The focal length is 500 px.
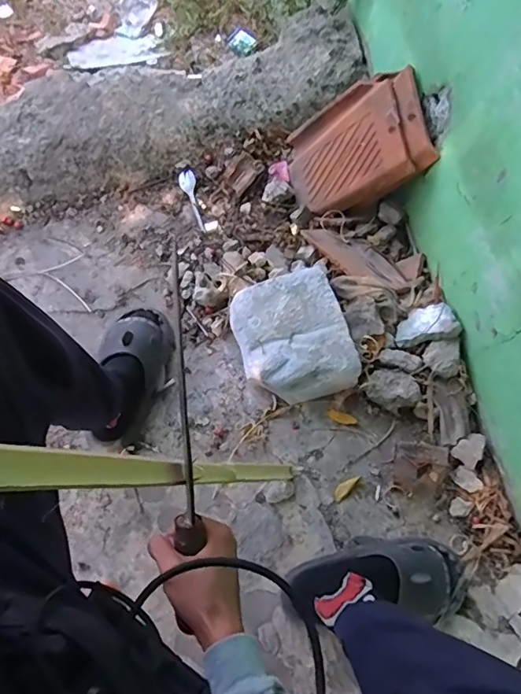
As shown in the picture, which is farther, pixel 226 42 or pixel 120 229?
pixel 226 42

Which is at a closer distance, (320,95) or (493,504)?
(493,504)

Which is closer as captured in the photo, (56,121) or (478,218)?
(478,218)

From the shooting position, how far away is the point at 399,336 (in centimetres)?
96.1

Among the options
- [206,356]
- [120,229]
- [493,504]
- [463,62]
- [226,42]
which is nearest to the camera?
[463,62]

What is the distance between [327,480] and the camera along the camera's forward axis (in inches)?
35.64

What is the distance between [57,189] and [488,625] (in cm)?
118.9

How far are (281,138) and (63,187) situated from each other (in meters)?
0.51

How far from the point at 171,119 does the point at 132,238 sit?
287 millimetres

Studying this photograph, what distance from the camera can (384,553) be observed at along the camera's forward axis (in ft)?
2.63

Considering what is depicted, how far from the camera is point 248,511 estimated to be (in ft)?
2.89

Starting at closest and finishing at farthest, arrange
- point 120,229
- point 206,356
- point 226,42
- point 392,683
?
1. point 392,683
2. point 206,356
3. point 120,229
4. point 226,42

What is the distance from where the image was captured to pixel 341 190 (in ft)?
3.41

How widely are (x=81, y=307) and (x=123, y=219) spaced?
23.2 cm

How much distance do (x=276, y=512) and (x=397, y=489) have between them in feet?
0.73

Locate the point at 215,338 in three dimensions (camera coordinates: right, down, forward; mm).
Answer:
(-92, -17, 1020)

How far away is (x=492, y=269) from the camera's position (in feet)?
2.56

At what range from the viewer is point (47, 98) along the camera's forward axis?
3.772 ft

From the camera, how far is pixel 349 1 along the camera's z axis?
111.4 cm

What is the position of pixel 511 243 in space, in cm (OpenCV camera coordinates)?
(36.3, -15.0, 72.8)

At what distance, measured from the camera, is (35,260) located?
109.0cm

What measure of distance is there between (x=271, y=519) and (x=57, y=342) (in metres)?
0.51

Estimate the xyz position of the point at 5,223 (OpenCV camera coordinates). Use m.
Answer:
(-0.568, -0.274, 1.119)
